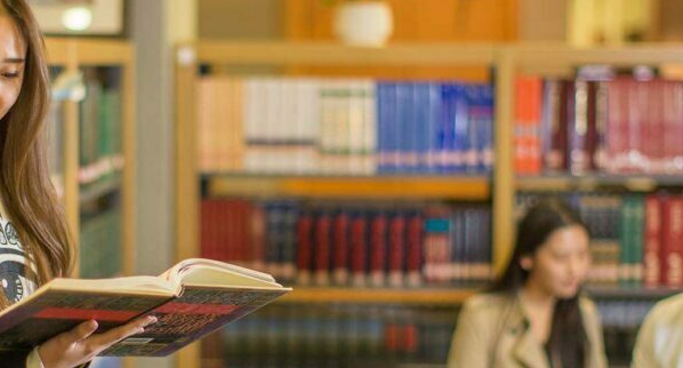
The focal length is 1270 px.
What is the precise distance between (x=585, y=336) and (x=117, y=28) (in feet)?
5.55

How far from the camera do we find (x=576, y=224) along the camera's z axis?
3.49 metres

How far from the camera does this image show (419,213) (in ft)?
13.6

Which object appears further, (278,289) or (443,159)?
(443,159)

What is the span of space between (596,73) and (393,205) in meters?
0.81

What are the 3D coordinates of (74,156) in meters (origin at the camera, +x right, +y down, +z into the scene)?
(-0.65, -0.07, 3.10)

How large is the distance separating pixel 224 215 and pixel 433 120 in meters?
0.75

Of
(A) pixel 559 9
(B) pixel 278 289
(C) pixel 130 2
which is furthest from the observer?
(A) pixel 559 9

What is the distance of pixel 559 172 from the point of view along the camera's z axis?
4080mm

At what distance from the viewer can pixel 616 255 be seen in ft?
13.3

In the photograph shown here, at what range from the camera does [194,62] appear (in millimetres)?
4096

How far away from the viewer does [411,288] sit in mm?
4139

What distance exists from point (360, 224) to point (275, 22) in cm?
342

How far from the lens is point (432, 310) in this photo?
4.28 metres

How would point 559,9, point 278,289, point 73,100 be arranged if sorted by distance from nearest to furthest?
1. point 278,289
2. point 73,100
3. point 559,9

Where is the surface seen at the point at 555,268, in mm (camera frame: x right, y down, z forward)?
(582, 229, 3485)

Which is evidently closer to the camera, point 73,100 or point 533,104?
point 73,100

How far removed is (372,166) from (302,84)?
35cm

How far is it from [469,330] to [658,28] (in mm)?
6642

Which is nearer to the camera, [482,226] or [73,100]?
[73,100]

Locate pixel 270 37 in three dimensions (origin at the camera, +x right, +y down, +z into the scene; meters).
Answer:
(-0.41, -0.85, 7.39)

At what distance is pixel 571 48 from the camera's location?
4.01 meters

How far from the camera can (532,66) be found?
15.0 ft
